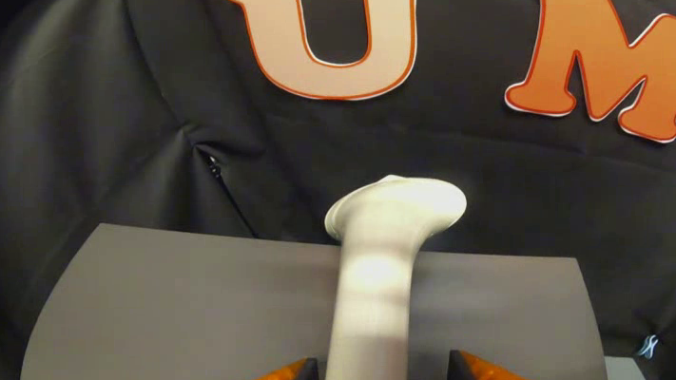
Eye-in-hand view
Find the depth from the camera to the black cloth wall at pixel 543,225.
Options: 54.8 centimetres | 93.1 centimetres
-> 54.8 centimetres
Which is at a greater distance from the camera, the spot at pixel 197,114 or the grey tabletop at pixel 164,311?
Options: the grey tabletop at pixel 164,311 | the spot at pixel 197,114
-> the spot at pixel 197,114
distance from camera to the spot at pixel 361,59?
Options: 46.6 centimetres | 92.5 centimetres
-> 46.6 centimetres
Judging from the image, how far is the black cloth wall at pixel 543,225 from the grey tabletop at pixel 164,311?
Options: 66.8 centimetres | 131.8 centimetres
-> 66.8 centimetres
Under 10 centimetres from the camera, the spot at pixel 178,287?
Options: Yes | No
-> No
